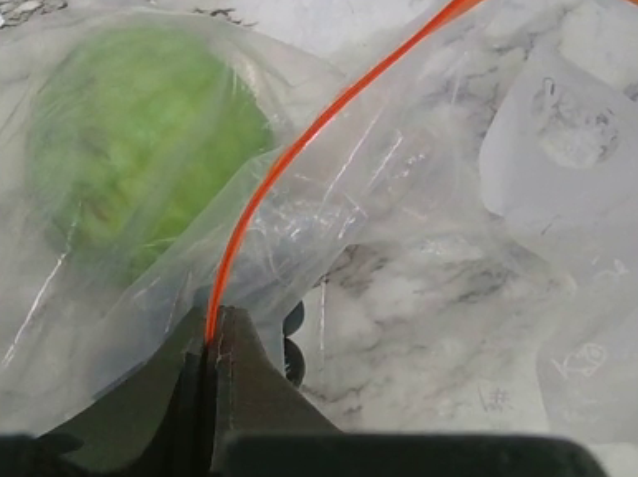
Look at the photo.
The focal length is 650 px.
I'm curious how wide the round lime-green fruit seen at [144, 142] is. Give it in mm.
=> 85 millimetres
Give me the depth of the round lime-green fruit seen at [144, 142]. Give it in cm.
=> 21.0 centimetres
